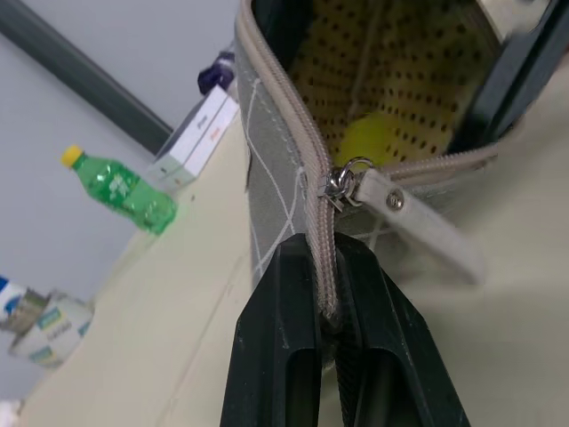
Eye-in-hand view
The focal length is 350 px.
Question: distance from camera to the spot at [279, 246]? Measure in inches.
Answer: 3.1 inches

Question: Distance of the spot at [345, 14] from the lens? Measure in inches.
Answer: 6.5 inches

Question: Length of the straight line joining the spot at [345, 14] and the spot at [310, 286]? Measure in inches.
Answer: 5.9 inches

Question: What distance is the spot at [310, 286] from the camera at? Measure in inches.
Answer: 2.7 inches

Question: please estimate depth for the spot at [270, 75]
Measure in inches.
Answer: 3.9 inches

Question: does the spot at [435, 132] exceed 10 inches in distance from the camera
Reply YES or NO.
Answer: NO

